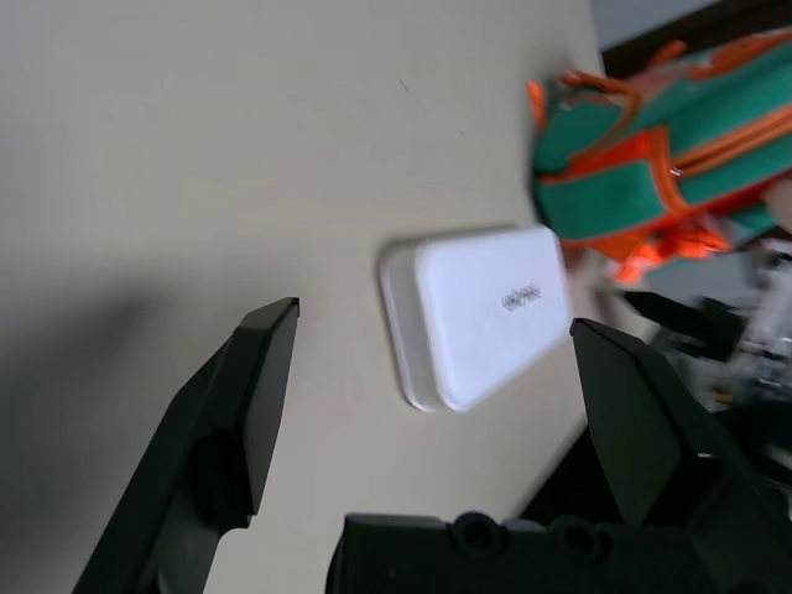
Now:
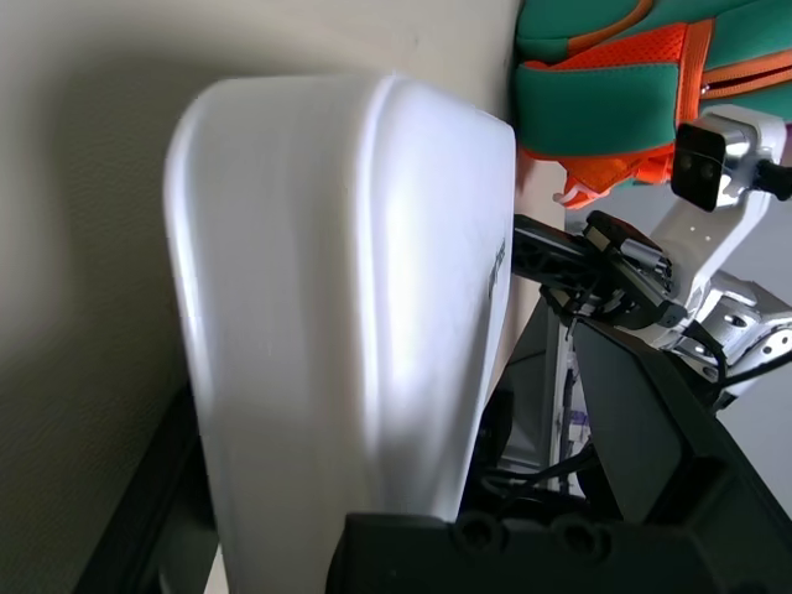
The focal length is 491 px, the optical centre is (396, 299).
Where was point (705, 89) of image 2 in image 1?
[679, 172]
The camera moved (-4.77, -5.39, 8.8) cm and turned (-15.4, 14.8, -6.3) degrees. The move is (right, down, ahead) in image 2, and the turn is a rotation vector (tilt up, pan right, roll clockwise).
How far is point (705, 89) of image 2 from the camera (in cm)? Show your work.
Match in image 1: (679, 172)
Lens distortion: small
With the camera's turn undone = (679, 172) rotated by (15.4, -14.8, 6.3) degrees = (566, 67)
Parallax in x = 566 − 705 = -139 px
Pixels from centre = 566 − 396 = 170 px
Depth = (focal length × move right − pixels from centre × move ahead) ÷ parallax = (491 × (-4.77) − 170 × 8.8) ÷ (-139) = (-2342.07 − 1496) ÷ (-139) = -3838.07 ÷ (-139) = 27.6 cm
